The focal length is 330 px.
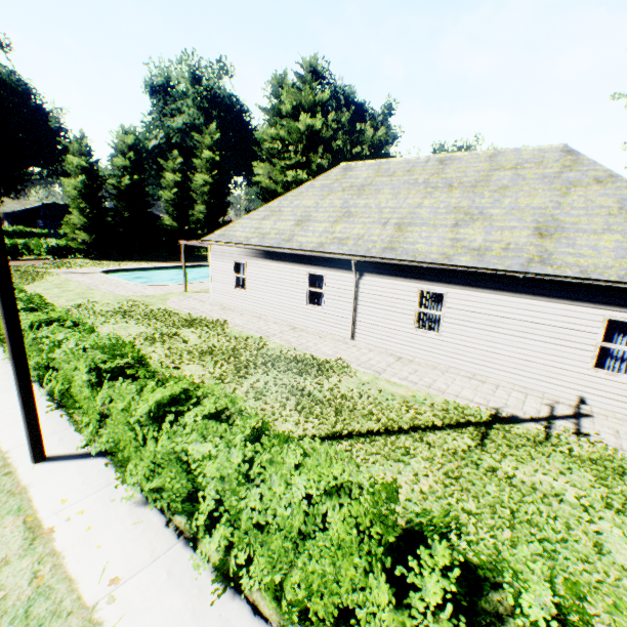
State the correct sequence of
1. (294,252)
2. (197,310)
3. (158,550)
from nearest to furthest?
(158,550) → (294,252) → (197,310)

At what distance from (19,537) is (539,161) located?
16.9m

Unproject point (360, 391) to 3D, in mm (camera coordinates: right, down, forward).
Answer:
(1281, 2160, 8971)

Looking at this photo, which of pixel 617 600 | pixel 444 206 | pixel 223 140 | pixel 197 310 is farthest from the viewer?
pixel 223 140

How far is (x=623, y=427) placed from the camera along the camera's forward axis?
7.89 metres

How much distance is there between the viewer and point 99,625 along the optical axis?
3.49 m

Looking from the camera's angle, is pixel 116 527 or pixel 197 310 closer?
pixel 116 527

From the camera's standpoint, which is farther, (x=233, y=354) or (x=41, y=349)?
(x=233, y=354)

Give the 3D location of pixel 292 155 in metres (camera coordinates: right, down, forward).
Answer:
(-2.63, -19.79, 41.40)

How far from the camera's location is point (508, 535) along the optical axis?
4851 millimetres

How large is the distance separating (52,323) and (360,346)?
31.6 ft

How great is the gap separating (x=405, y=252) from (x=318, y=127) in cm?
3558

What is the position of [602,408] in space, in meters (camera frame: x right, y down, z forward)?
(7.83, 2.57, 8.72)

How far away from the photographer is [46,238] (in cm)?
5740

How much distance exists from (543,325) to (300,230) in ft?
33.2

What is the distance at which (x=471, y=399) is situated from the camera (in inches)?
353

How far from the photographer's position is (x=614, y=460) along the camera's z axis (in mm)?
6566

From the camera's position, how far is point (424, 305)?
1169 centimetres

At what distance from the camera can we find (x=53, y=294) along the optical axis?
740 inches

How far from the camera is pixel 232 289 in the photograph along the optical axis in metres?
17.8

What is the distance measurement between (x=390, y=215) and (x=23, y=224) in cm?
7028

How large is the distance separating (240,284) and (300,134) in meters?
31.8

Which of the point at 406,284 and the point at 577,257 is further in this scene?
the point at 406,284
